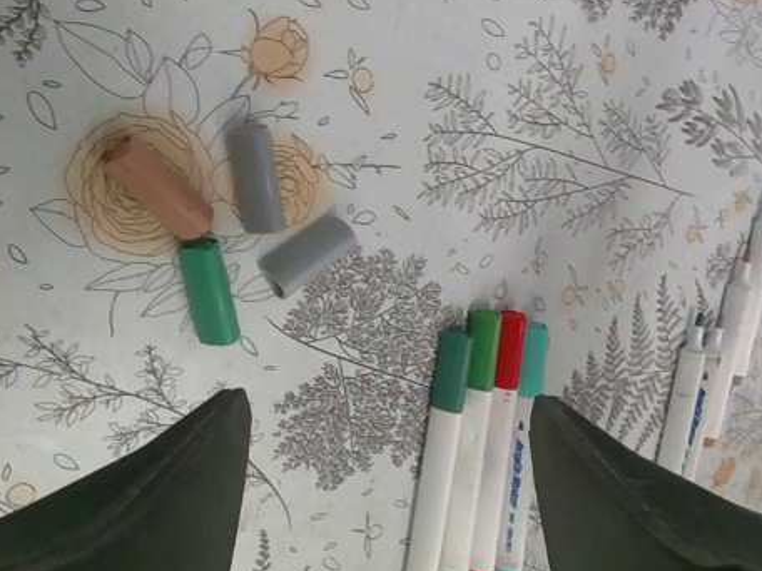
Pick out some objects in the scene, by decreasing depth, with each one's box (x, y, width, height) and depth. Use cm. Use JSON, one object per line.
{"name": "white marker", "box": [698, 262, 54, 179], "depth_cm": 38.2}
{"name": "white marker", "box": [680, 327, 45, 152], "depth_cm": 37.9}
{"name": "white marker", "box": [657, 314, 48, 160], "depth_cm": 37.1}
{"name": "green marker cap", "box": [518, 321, 32, 76], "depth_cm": 29.3}
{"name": "green marker cap", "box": [468, 311, 33, 80], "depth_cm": 27.5}
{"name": "green marker cap", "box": [429, 329, 42, 85], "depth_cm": 27.0}
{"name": "gray marker cap", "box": [257, 214, 102, 83], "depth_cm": 21.9}
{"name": "green marker cap", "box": [177, 237, 64, 109], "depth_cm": 20.4}
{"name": "gray marker cap", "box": [226, 124, 60, 110], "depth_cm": 20.3}
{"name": "brown marker cap", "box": [104, 135, 110, 105], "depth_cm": 18.6}

